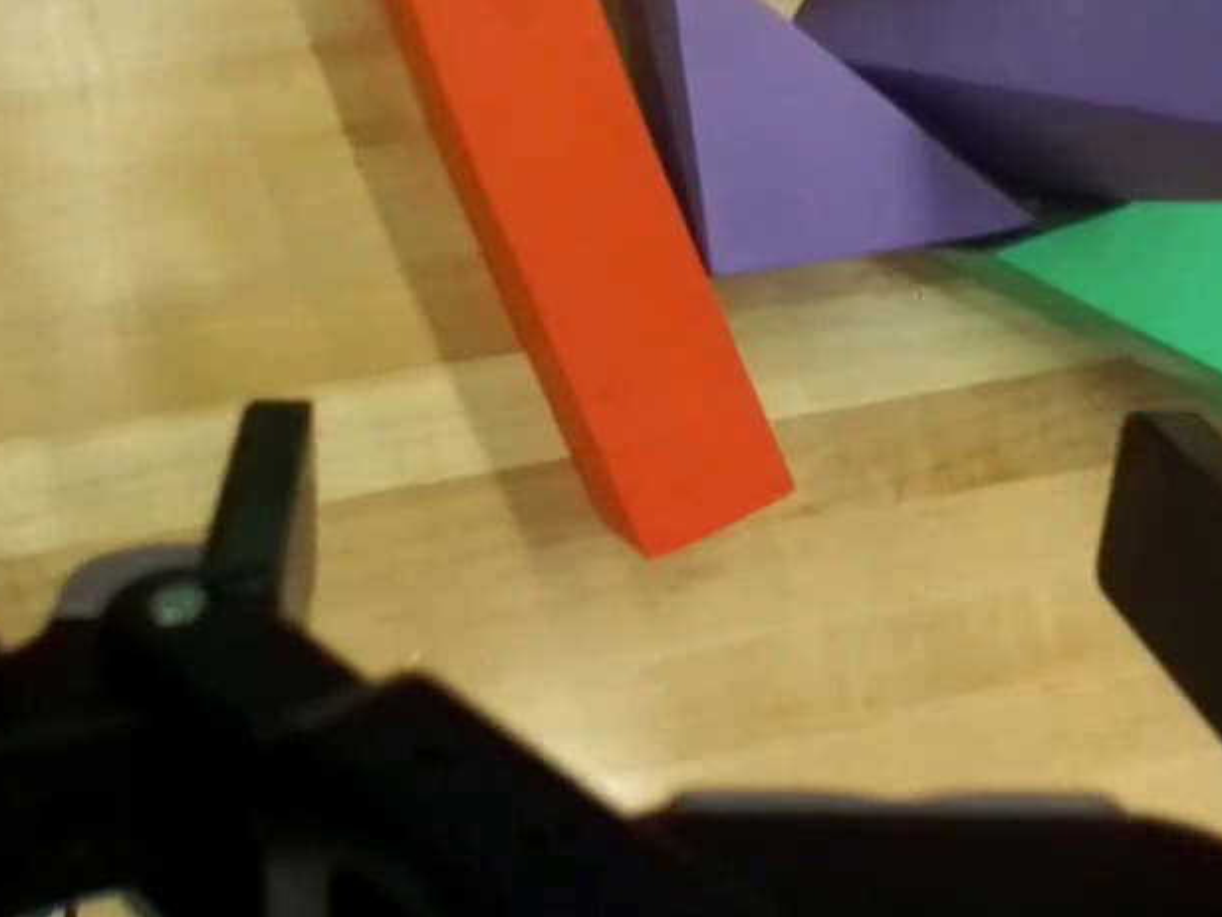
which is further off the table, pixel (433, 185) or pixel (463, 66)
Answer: Pixel (463, 66).
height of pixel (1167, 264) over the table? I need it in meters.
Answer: Around 0.037 m.
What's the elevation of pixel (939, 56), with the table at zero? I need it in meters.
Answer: Around 0.043 m.
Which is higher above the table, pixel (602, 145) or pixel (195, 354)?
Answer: Pixel (602, 145).
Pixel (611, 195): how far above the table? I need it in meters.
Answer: Around 0.037 m.
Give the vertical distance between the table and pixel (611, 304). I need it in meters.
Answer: Around 0.037 m.
